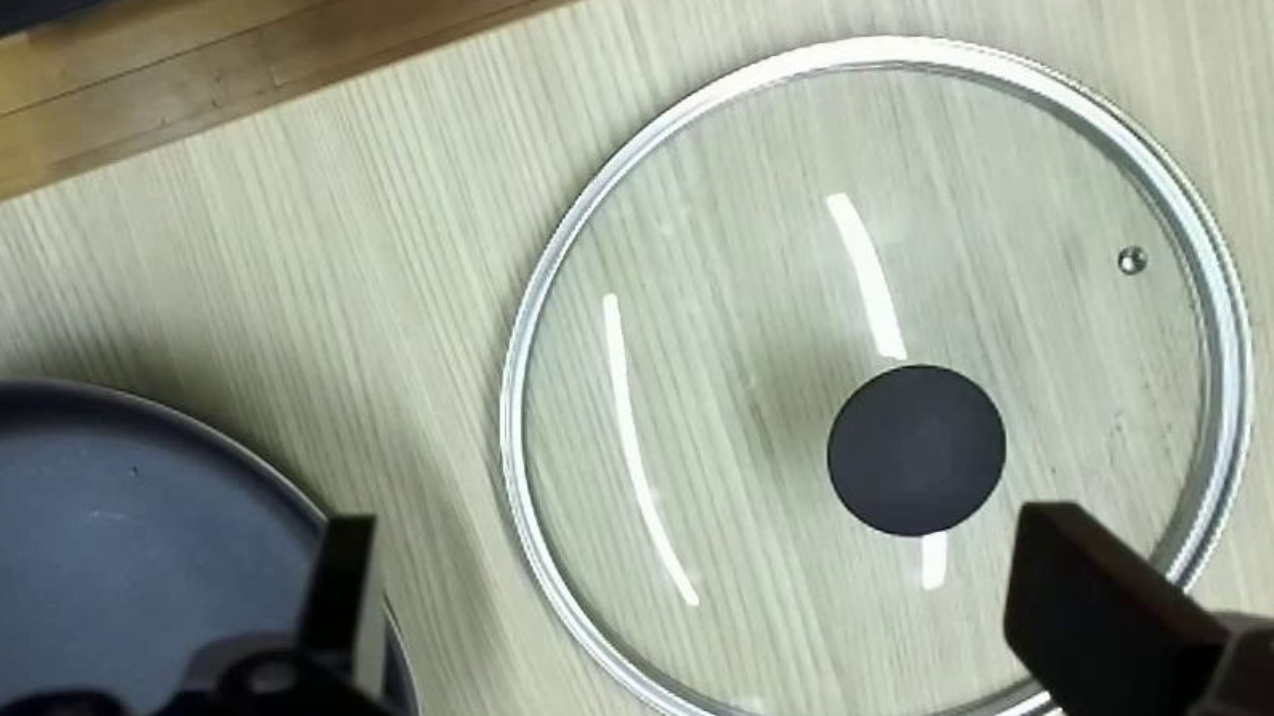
Query: Let's figure out how wide the dark round knob at (x=919, y=434) is. Report lengths in centimetres. Leave out the unit.
Result: 5.6
Query: How far is the pan from me, looking through this camera in centimetres? Leave out the unit.
Result: 46.6
Query: How far does the dark round knob at (x=919, y=434) lie from the point of view of this shot in centimetres? Leave out the unit.
Result: 38.1
